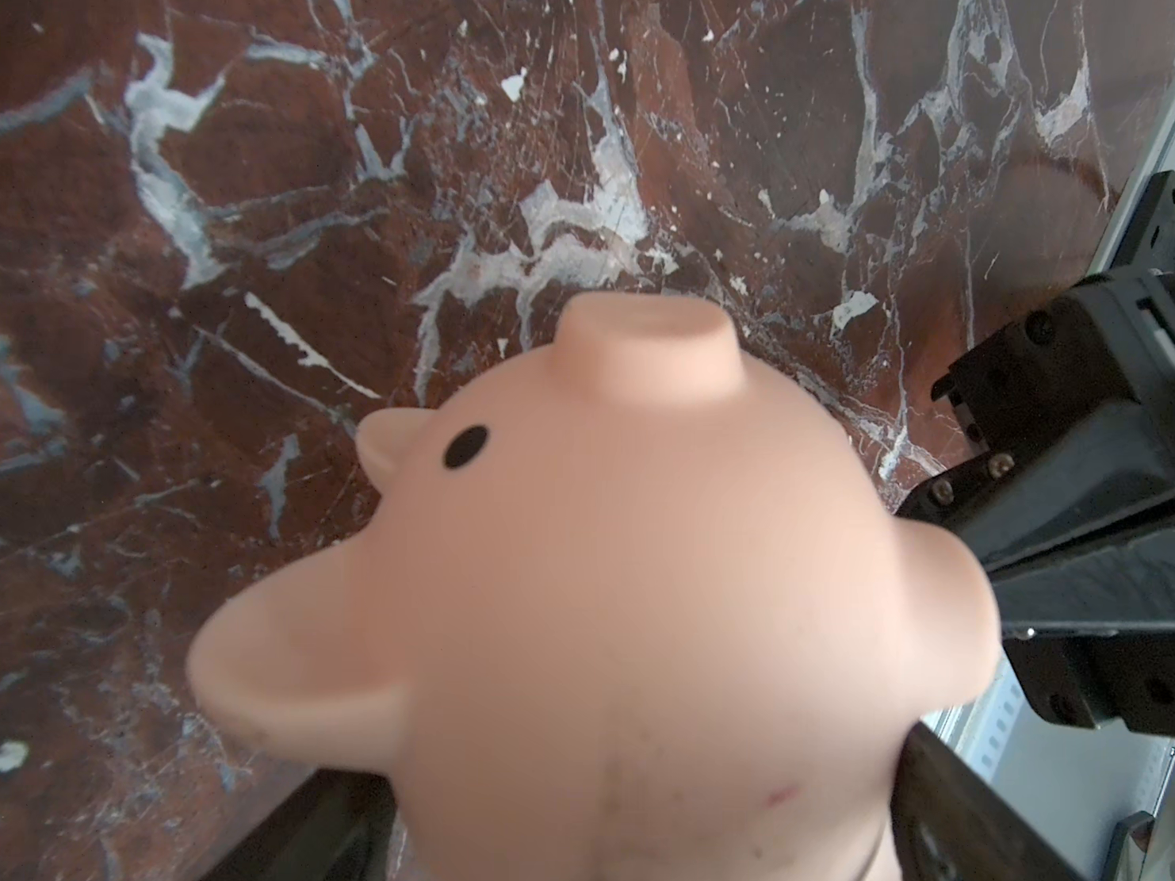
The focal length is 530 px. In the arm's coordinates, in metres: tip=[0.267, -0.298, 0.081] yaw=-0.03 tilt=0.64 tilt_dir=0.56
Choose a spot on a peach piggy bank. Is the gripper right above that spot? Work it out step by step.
Peach piggy bank: pixel (633, 635)
Going straight down, the gripper lands at: (642, 747)
Gap right in the picture ≈ -0.016 m
Gap up in the picture ≈ 0.034 m
Picture right, in the arm's axes = (cos(yaw), sin(yaw)) = (cos(-0.03), sin(-0.03)) = (1.000, -0.030)
Picture up, in the arm's axes = (-sin(yaw), cos(yaw)) = (0.030, 1.000)
Move = gap right × picture right + gap up × picture up = -0.016 × (1.000, -0.030) + 0.034 × (0.030, 1.000) = (-0.015, 0.034) m
Goal = tip + move = (0.267, -0.298) + (-0.015, 0.034) = (0.252, -0.264) m
Length of the move = √((-0.015)² + 0.034²) = 0.037 m
Lined up (within 0.02 m)? 0.037 ≥ 0.02, so no
